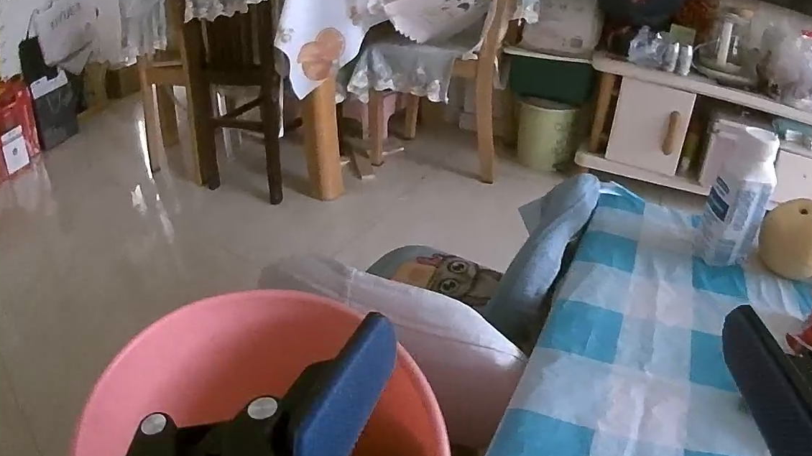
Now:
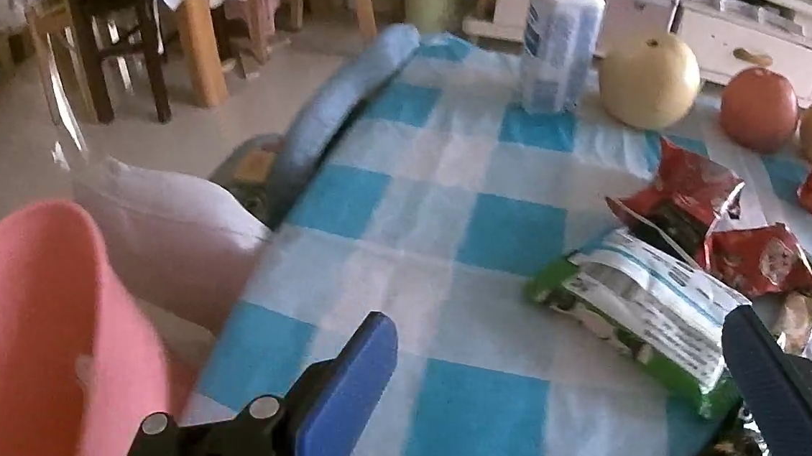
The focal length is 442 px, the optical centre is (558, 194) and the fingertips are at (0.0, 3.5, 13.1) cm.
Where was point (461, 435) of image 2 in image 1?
out of view
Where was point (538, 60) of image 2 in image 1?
[724, 224]
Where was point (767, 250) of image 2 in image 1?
out of view
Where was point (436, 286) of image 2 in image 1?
[680, 400]
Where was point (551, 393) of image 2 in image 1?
out of view
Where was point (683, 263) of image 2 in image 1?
out of view
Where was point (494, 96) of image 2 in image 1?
[680, 249]
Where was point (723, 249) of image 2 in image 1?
out of view
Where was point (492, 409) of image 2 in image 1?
out of view
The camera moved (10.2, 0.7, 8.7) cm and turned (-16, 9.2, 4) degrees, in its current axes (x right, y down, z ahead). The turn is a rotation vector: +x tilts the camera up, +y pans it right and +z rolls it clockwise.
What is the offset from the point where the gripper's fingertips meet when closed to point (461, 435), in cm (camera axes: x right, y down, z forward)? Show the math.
Same point in image 1: out of view, so can't triangulate
Estimated depth ≈ 15.8 cm
Right of the camera ≈ -3.9 cm
Down from the camera ≈ 9.9 cm
Offset = (right, down, depth) - fingertips = (-3.9, 9.9, 15.8) - (0.0, 3.5, 13.1) = (-3.9, 6.4, 2.7) cm
Would the fingertips close on that exact spot? no
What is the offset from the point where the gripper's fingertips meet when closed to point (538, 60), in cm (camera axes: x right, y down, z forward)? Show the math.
Same point in image 1: (724, 224)
Lens distortion: too large to triangulate
Estimated depth ≈ 31.3 cm
Right of the camera ≈ -1.4 cm
Down from the camera ≈ -9.8 cm
Offset = (right, down, depth) - fingertips = (-1.4, -9.8, 31.3) - (0.0, 3.5, 13.1) = (-1.4, -13.3, 18.2) cm
Would the fingertips close on that exact spot? no
